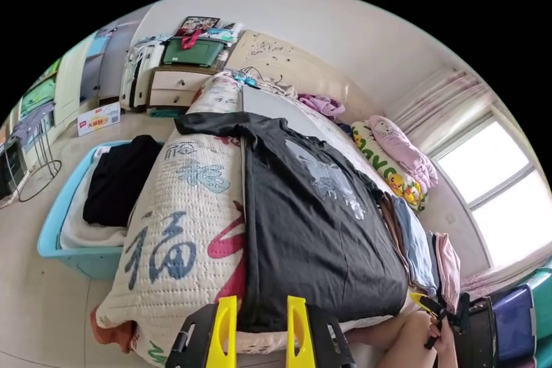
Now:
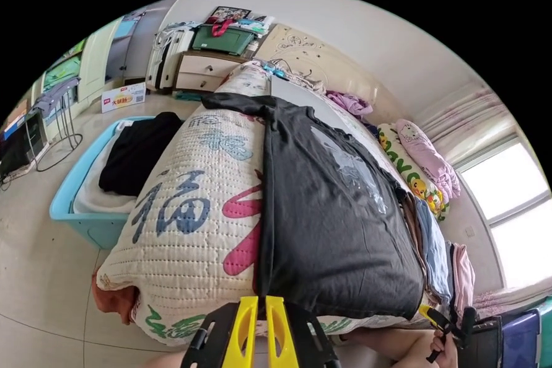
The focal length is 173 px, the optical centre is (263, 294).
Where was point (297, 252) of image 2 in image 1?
[279, 281]
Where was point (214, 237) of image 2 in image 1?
[203, 280]
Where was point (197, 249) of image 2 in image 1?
[189, 292]
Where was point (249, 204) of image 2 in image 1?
[231, 241]
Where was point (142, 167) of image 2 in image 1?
[123, 197]
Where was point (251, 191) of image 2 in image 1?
[232, 226]
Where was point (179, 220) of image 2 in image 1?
[169, 266]
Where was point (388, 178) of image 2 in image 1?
[364, 181]
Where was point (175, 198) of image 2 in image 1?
[163, 244]
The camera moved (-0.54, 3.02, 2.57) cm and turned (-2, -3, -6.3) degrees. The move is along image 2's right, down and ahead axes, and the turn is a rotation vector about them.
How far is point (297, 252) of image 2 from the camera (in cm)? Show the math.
Match in image 1: (279, 281)
Lens distortion: small
Corrected for the turn = (279, 281) rotated by (2, 3, 6.3) degrees = (290, 277)
Shift in y = 277 - 252 = 25 px
Pixels from centre = 277 - 294 = -17 px
Depth = (focal length × move down - pixels from centre × move ahead) / shift = (173 × 3.02 - (-17) × 2.57) / 25 = (522.46 - (-43.69)) / 25 = 566.15 / 25 = 22.6 cm
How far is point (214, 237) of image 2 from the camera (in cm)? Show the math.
Match in image 1: (203, 280)
Lens distortion: small
Corrected for the turn = (203, 280) rotated by (2, 3, 6.3) degrees = (215, 268)
Shift in y = 268 - 237 = 31 px
Pixels from centre = 268 - 294 = -26 px
Depth = (focal length × move down - pixels from centre × move ahead) / shift = (173 × 3.02 - (-26) × 2.57) / 31 = (522.46 - (-66.82)) / 31 = 589.28 / 31 = 19.0 cm
